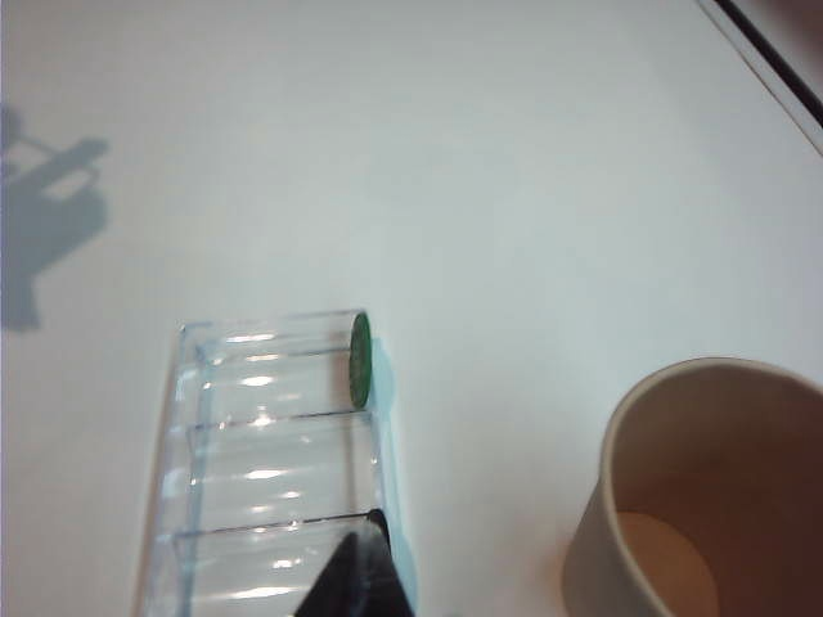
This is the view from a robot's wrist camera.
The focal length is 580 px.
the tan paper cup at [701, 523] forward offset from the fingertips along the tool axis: 7.4 cm
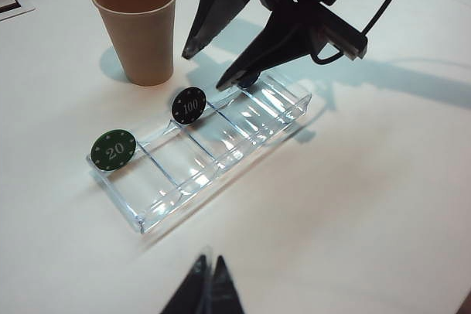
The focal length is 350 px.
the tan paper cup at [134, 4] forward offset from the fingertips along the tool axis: 31.3 cm
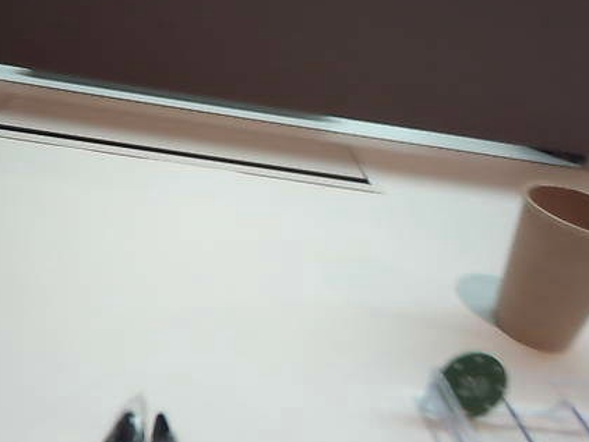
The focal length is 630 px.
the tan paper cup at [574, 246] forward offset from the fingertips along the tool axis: 25.1 cm
